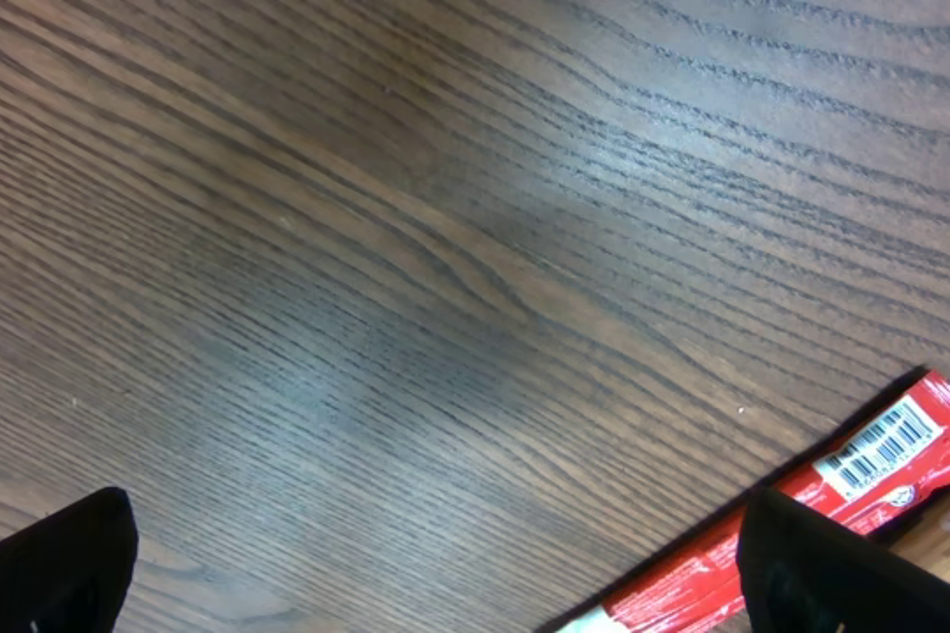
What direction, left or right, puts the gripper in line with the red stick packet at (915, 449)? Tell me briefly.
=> Hmm, right.
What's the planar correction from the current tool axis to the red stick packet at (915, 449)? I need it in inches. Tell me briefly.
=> You'd move 5.7 inches to the right and 1.4 inches down.
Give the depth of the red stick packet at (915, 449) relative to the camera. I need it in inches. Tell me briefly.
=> Roughly 6.6 inches.
